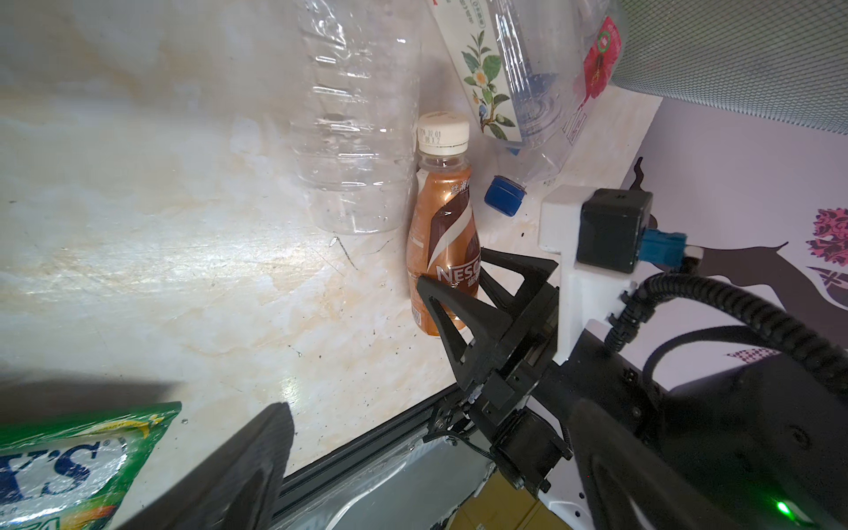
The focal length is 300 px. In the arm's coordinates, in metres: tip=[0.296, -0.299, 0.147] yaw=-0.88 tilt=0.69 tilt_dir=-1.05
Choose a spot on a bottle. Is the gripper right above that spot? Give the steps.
Bottle: at (443, 241)
Where the gripper would land: (284, 240)
Error right in the picture ≈ 0.091 m
Error up in the picture ≈ -0.014 m
Picture right, in the arm's axes = (cos(yaw), sin(yaw)) = (cos(-0.88), sin(-0.88)) = (0.637, -0.771)
Picture up, in the arm's axes = (-sin(yaw), cos(yaw)) = (0.771, 0.637)
Move = error right × picture right + error up × picture up = 0.091 × (0.637, -0.771) + (-0.014) × (0.771, 0.637) = (0.047, -0.079) m
Target = tip + move = (0.296, -0.299) + (0.047, -0.079) = (0.343, -0.378) m
Distance to move = √(0.047² + (-0.079)²) = 0.092 m
Lined up (within 0.02 m)? 0.092 ≥ 0.02, so no
